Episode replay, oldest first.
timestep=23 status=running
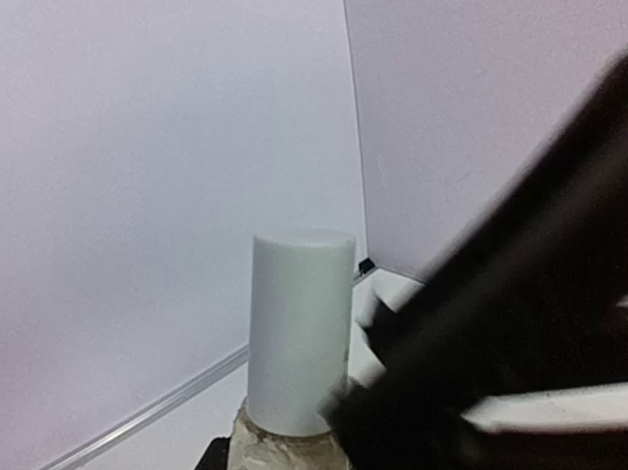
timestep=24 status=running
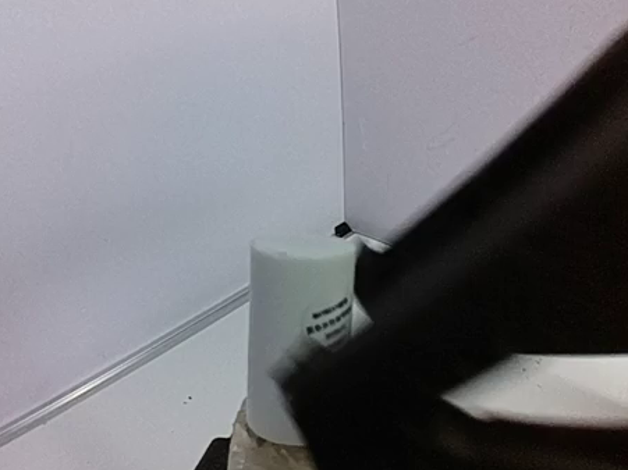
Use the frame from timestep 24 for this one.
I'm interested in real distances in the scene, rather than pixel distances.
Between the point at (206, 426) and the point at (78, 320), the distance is 21.9 cm.
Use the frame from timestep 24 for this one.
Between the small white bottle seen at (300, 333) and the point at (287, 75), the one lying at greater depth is the point at (287, 75).
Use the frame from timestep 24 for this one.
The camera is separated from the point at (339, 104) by 83.5 cm.
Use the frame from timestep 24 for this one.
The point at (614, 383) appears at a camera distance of 51.4 cm.
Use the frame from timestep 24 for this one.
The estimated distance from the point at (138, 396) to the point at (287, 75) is 52.2 cm.
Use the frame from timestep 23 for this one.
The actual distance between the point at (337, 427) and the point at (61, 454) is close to 66.0 cm.
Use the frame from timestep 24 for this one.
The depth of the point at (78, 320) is 56.5 cm.
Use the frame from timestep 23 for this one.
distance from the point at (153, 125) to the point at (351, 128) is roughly 39.5 cm
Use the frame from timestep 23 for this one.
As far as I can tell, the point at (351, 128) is 84.5 cm from the camera.
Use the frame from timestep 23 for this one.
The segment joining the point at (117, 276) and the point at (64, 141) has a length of 18.6 cm.
